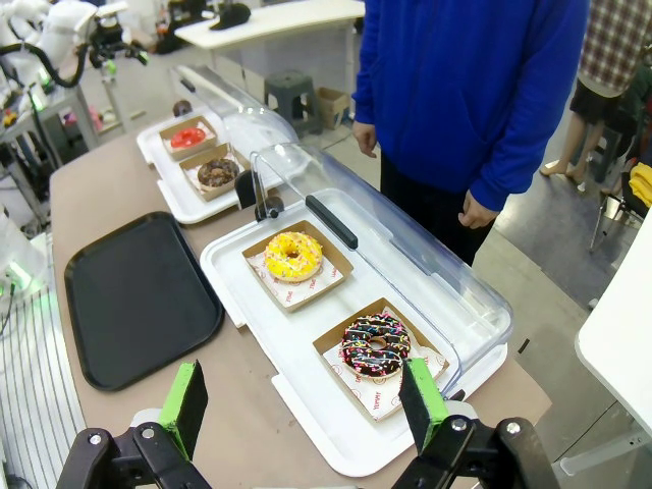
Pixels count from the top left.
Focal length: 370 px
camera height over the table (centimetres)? 48.1 cm
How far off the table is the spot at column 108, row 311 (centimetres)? 0.0 cm
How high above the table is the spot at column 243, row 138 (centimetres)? 17.2 cm
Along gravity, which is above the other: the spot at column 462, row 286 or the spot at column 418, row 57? the spot at column 418, row 57
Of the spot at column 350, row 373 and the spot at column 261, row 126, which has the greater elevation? the spot at column 261, row 126
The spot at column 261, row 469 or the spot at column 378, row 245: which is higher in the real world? the spot at column 378, row 245
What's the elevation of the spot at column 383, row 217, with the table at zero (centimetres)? 16.6 cm
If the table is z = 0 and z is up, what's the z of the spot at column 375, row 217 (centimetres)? 17.0 cm
